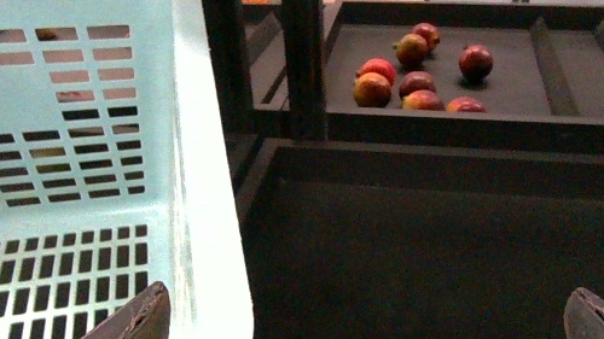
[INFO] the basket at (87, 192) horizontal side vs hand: left
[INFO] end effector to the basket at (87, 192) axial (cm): 25
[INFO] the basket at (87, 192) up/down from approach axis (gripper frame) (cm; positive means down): 12
